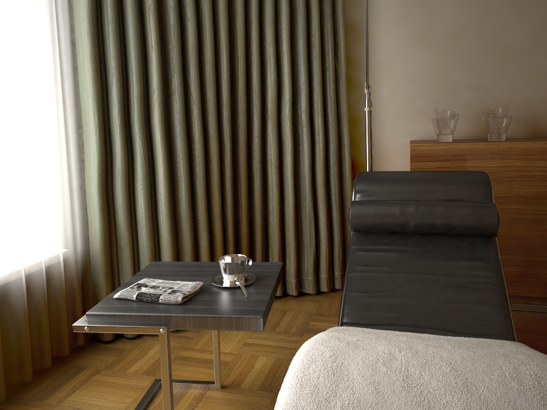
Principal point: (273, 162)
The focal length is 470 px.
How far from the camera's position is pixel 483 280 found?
67.0 inches

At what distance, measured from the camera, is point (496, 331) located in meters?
1.53

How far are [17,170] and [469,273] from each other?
1.80 meters

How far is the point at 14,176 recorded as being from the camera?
1.83 metres

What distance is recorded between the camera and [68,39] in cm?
217

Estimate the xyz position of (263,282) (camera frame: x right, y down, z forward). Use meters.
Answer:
(-0.03, 0.40, 1.56)

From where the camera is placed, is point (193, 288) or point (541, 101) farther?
point (541, 101)

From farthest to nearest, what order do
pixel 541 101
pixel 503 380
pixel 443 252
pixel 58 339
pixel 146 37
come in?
pixel 541 101 → pixel 146 37 → pixel 58 339 → pixel 443 252 → pixel 503 380

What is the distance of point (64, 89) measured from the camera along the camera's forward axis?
2.11 metres

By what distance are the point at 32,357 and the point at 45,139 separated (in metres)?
0.92

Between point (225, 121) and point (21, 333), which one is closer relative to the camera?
point (21, 333)

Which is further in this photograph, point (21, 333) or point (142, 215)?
point (142, 215)

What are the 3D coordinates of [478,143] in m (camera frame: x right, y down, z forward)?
(1.07, -0.10, 2.47)

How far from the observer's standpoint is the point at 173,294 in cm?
140

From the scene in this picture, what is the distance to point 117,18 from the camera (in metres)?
2.19

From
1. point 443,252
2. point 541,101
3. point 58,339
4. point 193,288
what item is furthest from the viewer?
point 541,101

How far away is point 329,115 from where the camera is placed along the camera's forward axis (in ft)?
9.23

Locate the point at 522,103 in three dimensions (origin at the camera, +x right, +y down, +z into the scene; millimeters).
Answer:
(1471, -348, 2791)

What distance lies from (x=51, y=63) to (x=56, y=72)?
0.14 feet

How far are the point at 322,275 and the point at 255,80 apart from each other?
1.21 metres

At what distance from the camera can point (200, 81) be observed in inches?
97.8

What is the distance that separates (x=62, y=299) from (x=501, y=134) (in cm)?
234

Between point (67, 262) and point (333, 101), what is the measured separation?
5.46 ft
